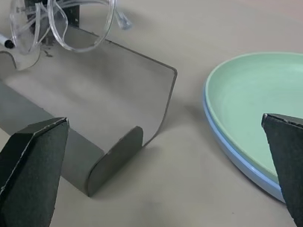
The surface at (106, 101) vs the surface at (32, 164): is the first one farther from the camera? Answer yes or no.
yes
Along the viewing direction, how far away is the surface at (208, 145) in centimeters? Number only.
22.5
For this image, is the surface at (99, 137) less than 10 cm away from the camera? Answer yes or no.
no
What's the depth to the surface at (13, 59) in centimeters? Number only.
26.3
